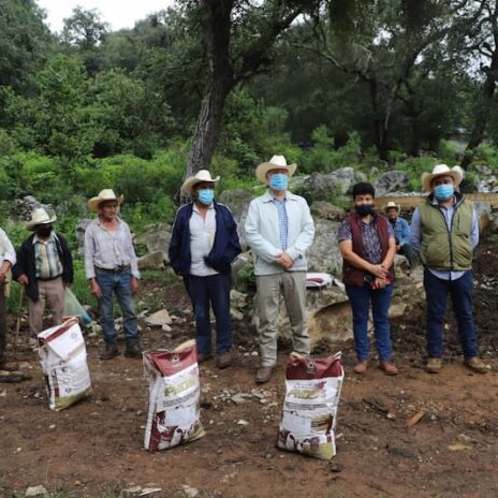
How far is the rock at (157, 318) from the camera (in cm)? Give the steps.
Endpoints: (144, 322), (170, 315)
Real size: about 34.4 cm
Size in pixels = sqrt((170 - 144)^2 + (322 - 315)^2) = 27 px
Focal length: about 540 px
Depth = focal length * real size / size in pixels = 540 * 34.4 / 27 = 688.0 cm
